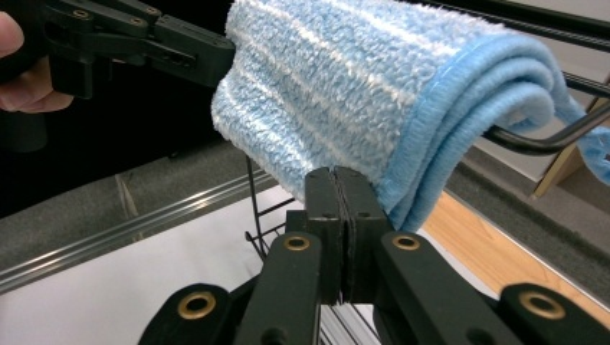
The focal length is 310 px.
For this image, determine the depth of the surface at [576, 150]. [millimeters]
1116 mm.
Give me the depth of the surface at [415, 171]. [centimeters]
9.2 cm.
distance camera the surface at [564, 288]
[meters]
0.349 m.
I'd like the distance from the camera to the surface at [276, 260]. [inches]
2.5 in.
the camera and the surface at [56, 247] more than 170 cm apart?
No.
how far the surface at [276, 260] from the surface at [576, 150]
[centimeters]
144.4 cm.
